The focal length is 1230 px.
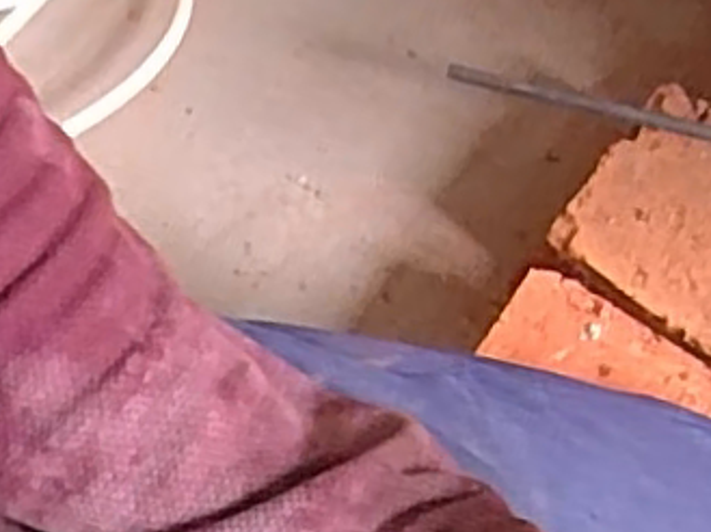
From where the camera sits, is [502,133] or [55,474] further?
[502,133]

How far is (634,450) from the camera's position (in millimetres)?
382

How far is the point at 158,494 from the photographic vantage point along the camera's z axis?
0.31 metres

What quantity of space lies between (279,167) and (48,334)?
1.225 feet

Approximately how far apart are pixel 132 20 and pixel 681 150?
0.31 m

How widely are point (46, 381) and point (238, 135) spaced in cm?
38.1

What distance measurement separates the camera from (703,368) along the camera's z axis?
531mm

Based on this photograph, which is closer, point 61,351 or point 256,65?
point 61,351

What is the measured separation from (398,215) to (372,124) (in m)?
0.06

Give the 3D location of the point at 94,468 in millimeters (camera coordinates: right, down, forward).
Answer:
(-63, 49, 309)

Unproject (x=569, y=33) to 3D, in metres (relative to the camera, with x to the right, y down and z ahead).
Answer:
(0.120, -0.131, 0.681)

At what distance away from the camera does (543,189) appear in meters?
0.65

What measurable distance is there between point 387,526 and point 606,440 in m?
0.10

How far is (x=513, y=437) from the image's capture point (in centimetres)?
37.1

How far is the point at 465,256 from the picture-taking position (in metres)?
0.65

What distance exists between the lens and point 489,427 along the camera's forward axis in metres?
0.37

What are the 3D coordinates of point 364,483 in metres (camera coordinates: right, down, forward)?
(0.002, 0.054, 0.307)

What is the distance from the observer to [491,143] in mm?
668

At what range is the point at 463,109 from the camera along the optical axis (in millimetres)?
676

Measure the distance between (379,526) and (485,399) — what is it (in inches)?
3.35

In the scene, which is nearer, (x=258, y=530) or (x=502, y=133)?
(x=258, y=530)
